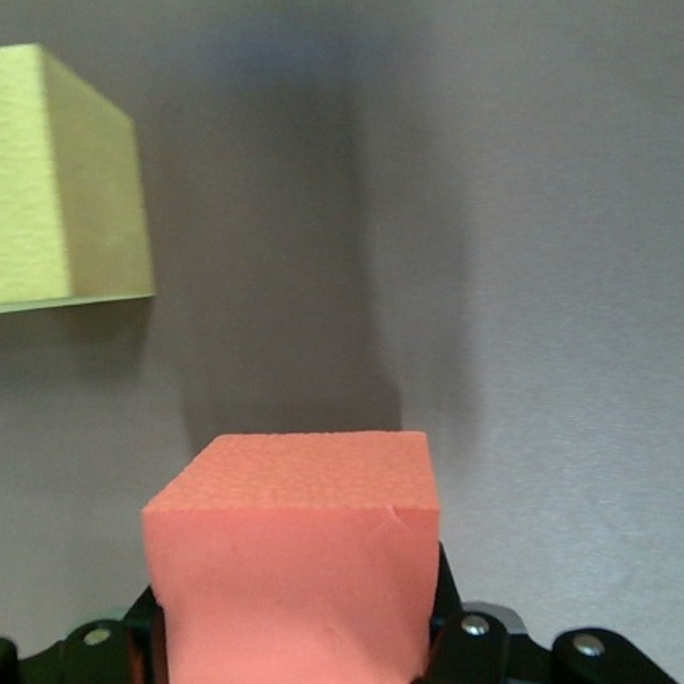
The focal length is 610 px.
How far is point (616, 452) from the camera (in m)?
0.191
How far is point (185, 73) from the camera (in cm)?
19.9
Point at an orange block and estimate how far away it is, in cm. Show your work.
Location: (291, 542)
Edges: (150, 577), (435, 577)
Span in the image = 435 - 150 = 285 px
Real span ≈ 5.6 cm
Distance from the camera = focal length * real span / span in the image = 610 * 5.6 / 285 = 12.0 cm
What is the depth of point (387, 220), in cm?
19.4
